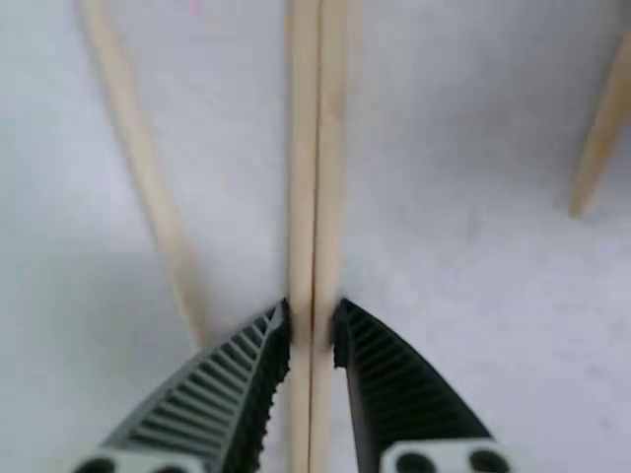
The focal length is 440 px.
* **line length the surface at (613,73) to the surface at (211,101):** 96 millimetres
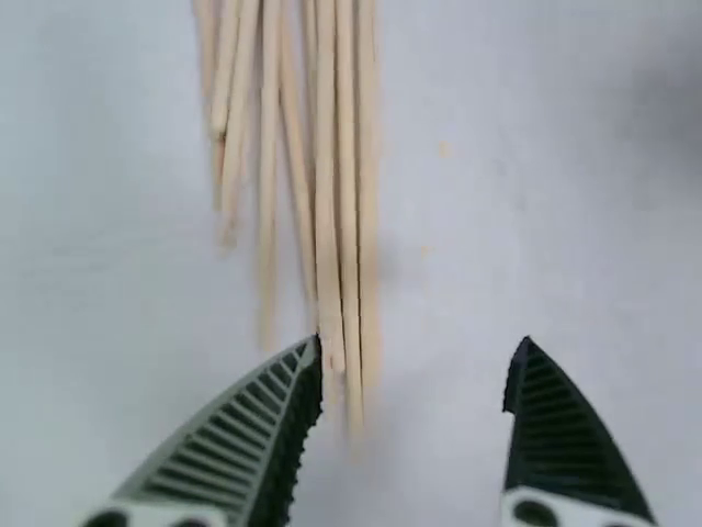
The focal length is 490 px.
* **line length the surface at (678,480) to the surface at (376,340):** 116 millimetres
